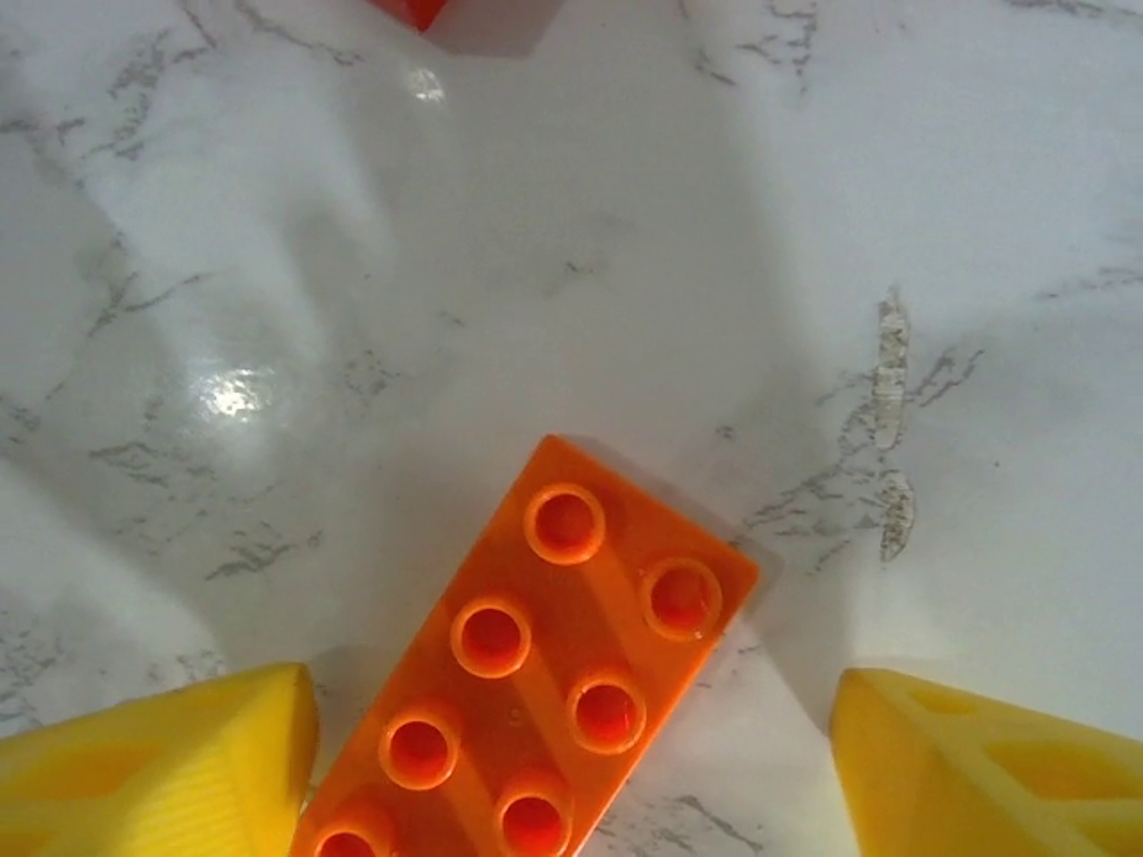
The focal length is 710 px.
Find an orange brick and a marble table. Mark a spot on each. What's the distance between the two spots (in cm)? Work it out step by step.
Orange brick: pixel (538, 715), depth: about 8.6 cm
Marble table: pixel (893, 215), depth: about 9.3 cm
Gap across the image: about 7.9 cm
Depth gap = 9.3 - 8.6 = 0.7 cm
Total distance = sqrt(gap across the image^2 + depth gap^2) = sqrt(7.9^2 + 0.7^2) = 7.9 cm
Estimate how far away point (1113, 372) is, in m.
0.092
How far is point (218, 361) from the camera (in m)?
0.098
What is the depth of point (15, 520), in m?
0.099
